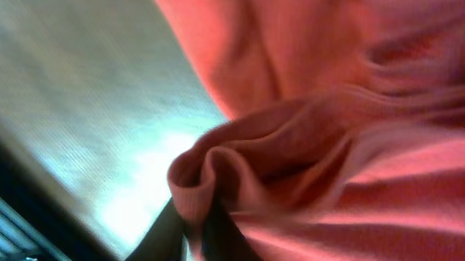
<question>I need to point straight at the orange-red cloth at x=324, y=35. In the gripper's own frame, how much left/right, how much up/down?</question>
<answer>45 mm right, 54 mm up</answer>
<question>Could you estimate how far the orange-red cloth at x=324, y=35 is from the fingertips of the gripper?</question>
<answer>75 mm</answer>
